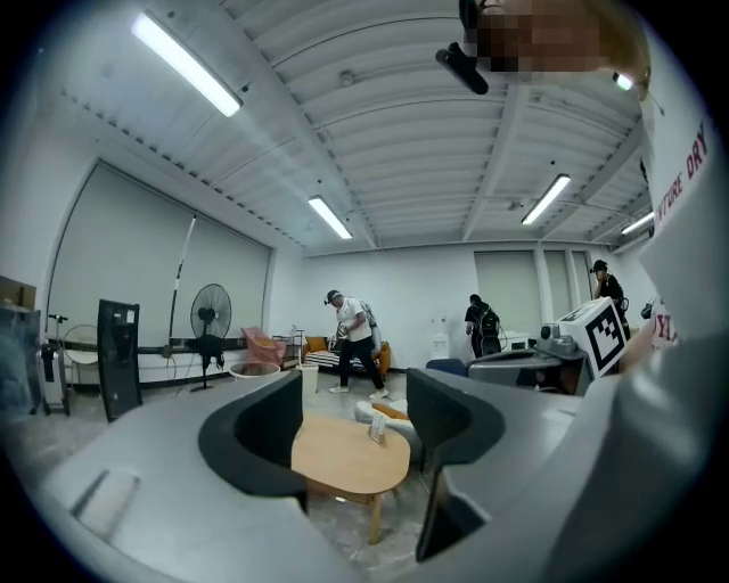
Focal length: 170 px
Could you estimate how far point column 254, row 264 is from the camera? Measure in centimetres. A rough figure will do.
Approx. 322 cm
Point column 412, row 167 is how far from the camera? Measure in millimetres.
Approx. 1865 mm
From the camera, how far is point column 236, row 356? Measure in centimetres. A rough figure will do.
Approx. 261 cm
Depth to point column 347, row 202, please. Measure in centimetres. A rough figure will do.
Approx. 231 cm
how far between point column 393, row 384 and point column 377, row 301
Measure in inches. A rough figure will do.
Approx. 71 in
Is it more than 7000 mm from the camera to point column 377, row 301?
No
